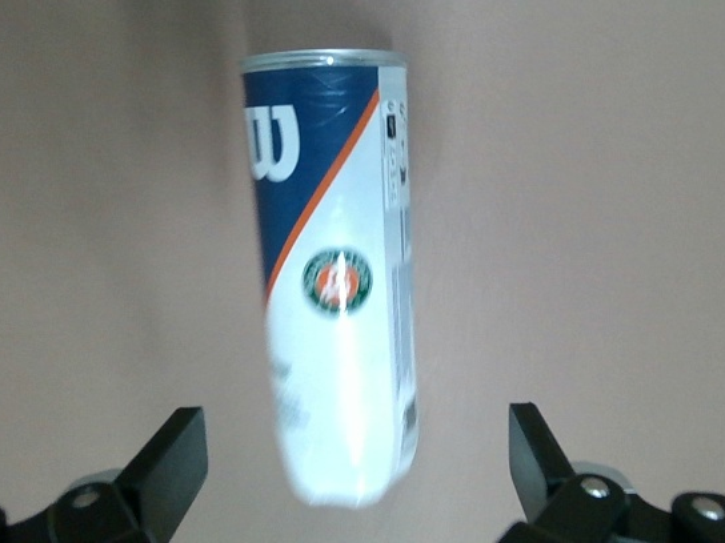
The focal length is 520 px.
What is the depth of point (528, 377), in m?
0.309
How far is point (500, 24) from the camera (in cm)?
25.4
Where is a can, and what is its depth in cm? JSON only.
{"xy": [325, 111], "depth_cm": 18.6}
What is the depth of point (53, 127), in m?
0.258
